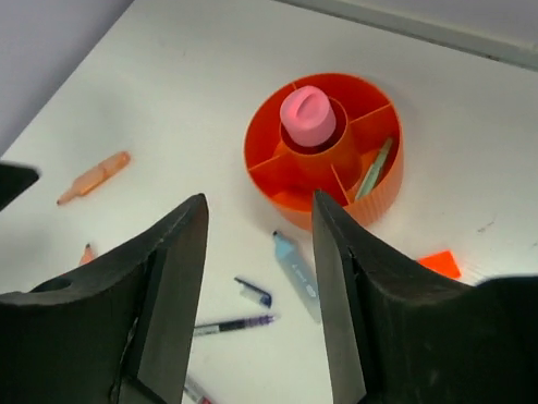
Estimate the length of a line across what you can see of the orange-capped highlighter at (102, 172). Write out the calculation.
Real size ~ 11.9 cm
Edge pixels: (57, 203), (129, 154)
Apparent size = sqrt((129 - 57)**2 + (203 - 154)**2) = 87 px
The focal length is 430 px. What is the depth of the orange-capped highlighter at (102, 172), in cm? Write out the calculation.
Distance = focal length * real size / apparent size = 430 * 11.9 / 87 = 58.8 cm
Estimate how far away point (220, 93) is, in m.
0.590
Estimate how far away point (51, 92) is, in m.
0.720
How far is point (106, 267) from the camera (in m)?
0.084
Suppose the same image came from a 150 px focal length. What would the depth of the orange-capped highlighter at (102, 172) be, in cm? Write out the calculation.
Distance = focal length * real size / apparent size = 150 * 11.9 / 87 = 20.5 cm
